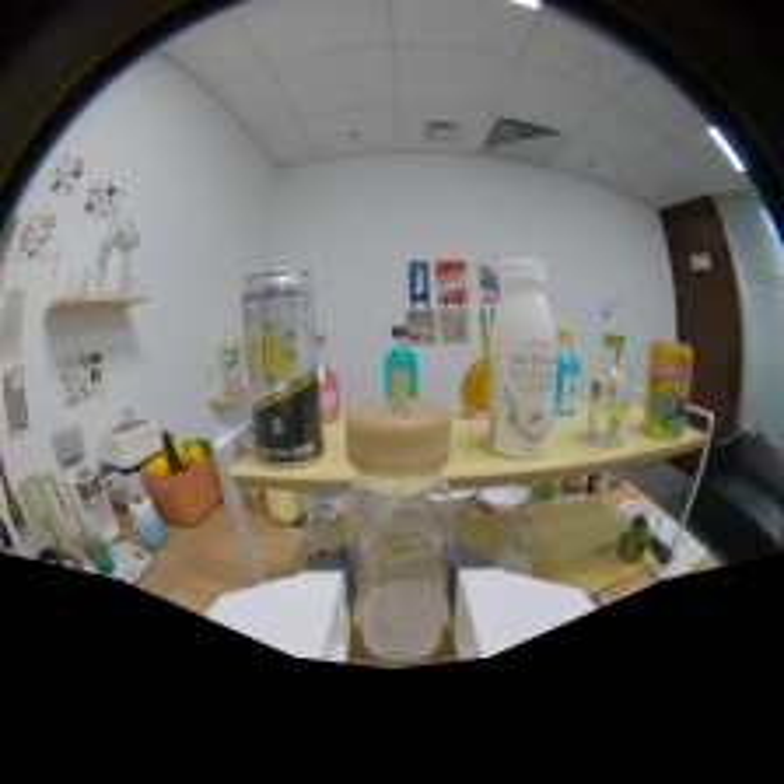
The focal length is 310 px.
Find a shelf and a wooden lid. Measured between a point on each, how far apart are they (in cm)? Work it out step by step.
Shelf: at (579, 460), depth ≈ 19.8 cm
Wooden lid: at (400, 439), depth ≈ 8.4 cm
Difference across the image ≈ 14.5 cm
Depth difference = 19.8 − 8.4 = 11.4 cm
Straight-line distance = √(difference across the image² + depth difference²) = √(14.5² + 11.4²) = 18.4 cm
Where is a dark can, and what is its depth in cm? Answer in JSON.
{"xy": [281, 365], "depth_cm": 19.8}
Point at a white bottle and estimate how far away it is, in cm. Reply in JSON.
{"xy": [523, 358], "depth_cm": 19.6}
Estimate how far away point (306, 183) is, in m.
1.826
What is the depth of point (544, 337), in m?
0.192
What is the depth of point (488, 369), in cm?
31.3
